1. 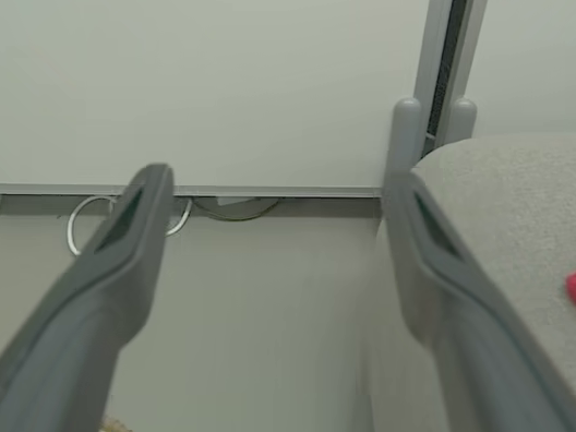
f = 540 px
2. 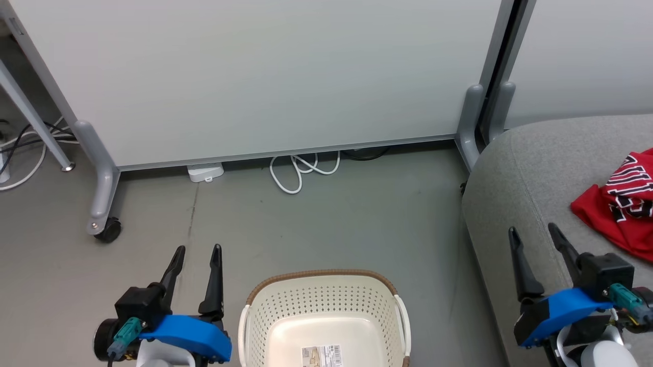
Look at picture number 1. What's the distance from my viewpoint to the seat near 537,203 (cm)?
From the lens, the seat near 537,203 is about 38.9 cm away.
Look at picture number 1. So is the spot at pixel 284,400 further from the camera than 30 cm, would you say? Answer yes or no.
yes
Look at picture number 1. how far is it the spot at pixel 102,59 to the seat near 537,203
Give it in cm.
The real-world distance between the spot at pixel 102,59 and the seat near 537,203 is approximately 58.3 cm.
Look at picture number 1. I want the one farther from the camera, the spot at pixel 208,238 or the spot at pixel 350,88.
Measured from the camera, the farther of the spot at pixel 208,238 and the spot at pixel 350,88 is the spot at pixel 208,238.
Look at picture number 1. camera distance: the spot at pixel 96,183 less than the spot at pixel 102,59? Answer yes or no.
no
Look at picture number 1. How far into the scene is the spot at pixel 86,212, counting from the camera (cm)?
The estimated depth of the spot at pixel 86,212 from the camera is 92.1 cm.
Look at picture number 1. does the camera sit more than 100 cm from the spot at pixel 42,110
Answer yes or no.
no
